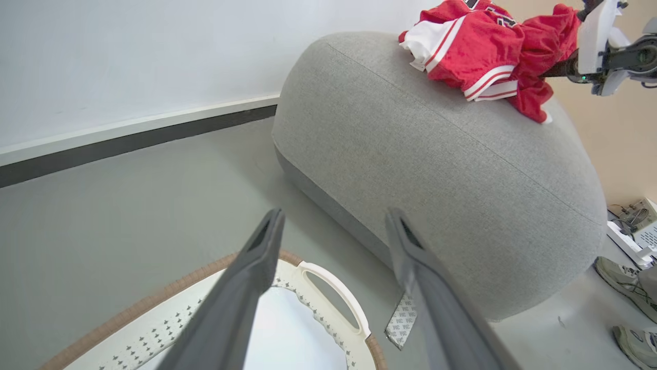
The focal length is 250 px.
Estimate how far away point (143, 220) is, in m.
0.43
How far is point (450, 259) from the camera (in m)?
0.38
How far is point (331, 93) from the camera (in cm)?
39.8
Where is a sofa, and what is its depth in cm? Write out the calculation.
Location: (436, 169)
Endpoints: (284, 83), (599, 250)
Size in the image = √((599 - 284)² + (250 - 83)²) = 357 px
Physical size ≈ 53.5 cm
Depth = focal length × physical size / size in the image = 250 × 53.5 / 357 = 37.5 cm
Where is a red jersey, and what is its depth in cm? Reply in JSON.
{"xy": [462, 47], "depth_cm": 31.7}
